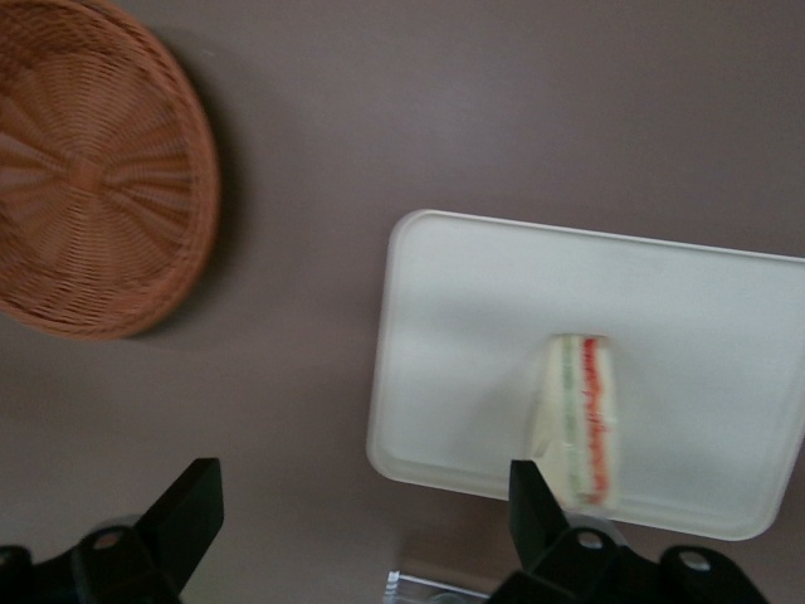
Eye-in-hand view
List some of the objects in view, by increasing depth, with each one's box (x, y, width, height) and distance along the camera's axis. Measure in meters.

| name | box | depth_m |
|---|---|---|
| white plastic tray | [367, 211, 438, 329] | 0.424 |
| brown wicker basket | [0, 0, 219, 340] | 0.448 |

